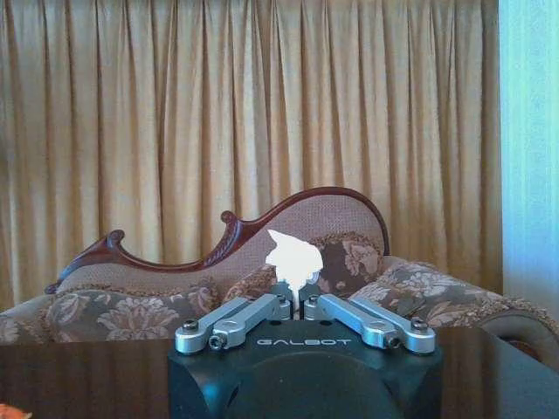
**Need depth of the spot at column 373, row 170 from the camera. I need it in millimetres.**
About 2285 millimetres.

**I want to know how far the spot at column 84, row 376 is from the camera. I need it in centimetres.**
About 42.5 centimetres.

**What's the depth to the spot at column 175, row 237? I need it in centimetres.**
About 224.2 centimetres.

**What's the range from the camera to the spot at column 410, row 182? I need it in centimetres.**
About 232.3 centimetres.

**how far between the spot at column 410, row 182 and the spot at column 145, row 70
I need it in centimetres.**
About 189.1 centimetres.

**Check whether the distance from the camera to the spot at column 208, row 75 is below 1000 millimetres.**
No.

